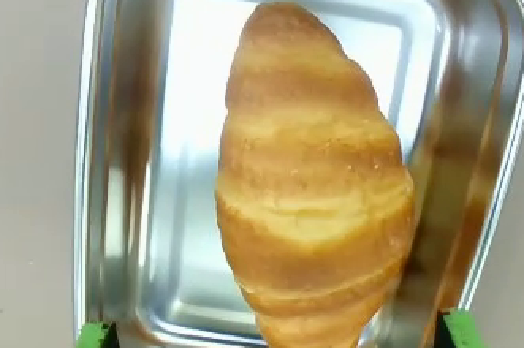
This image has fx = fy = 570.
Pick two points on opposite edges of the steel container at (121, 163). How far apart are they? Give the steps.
Real span ≈ 12.9 cm
Edges: (77, 151), (498, 216)
Apparent span = √((498 − 77)² + (216 − 151)²) = 426 px
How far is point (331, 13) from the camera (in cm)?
19.7
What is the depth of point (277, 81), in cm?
16.4
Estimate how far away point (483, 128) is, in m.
0.172
